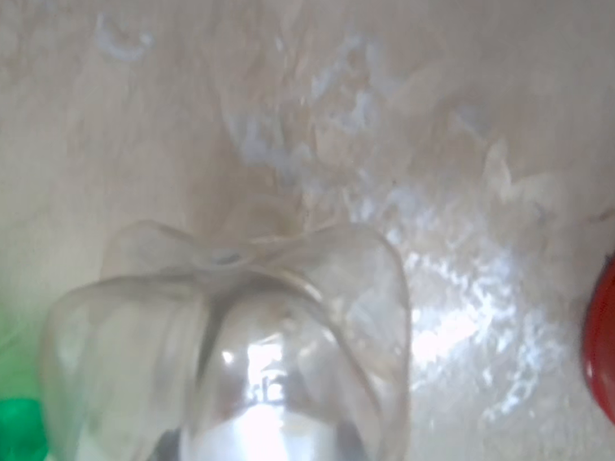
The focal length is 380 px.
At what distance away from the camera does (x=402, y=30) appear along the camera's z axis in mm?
99

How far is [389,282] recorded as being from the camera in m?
0.116

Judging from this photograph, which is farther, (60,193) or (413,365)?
(413,365)

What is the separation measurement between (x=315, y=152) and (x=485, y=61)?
4.7 cm

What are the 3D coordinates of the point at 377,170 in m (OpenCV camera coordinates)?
(0.018, -0.015, 0.108)

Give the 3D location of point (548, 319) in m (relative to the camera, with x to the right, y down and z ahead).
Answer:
(0.070, 0.025, 0.123)

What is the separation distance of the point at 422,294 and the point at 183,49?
0.093 m

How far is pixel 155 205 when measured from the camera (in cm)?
10.5

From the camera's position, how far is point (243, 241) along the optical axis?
0.110m

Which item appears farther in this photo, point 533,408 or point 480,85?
point 533,408

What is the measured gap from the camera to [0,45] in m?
0.091

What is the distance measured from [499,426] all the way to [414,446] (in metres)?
0.028

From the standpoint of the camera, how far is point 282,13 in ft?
0.313

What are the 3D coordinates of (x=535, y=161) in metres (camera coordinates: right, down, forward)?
(0.059, -0.017, 0.110)

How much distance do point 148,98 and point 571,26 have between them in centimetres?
10.6

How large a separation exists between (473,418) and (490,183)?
0.239 feet

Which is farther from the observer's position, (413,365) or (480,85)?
(413,365)

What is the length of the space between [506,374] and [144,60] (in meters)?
0.138

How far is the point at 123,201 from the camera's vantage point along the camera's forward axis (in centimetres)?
10.4

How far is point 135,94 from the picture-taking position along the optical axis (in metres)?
0.097

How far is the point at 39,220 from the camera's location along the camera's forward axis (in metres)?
0.104
